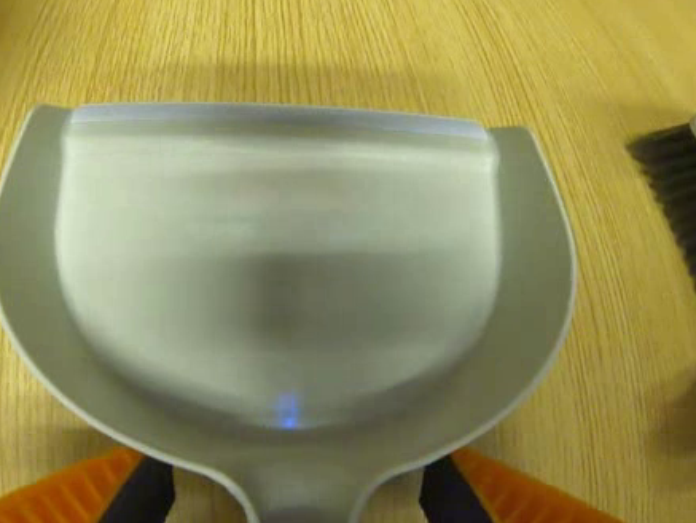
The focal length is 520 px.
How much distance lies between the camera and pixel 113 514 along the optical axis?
0.085 m

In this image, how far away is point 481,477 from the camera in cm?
10.8

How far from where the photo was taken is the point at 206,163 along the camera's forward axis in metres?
0.148

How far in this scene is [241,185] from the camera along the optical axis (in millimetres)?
149

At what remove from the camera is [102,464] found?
0.335 feet

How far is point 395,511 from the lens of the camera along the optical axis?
0.467 ft

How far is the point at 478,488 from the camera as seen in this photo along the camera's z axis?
0.104 meters

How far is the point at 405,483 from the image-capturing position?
146mm
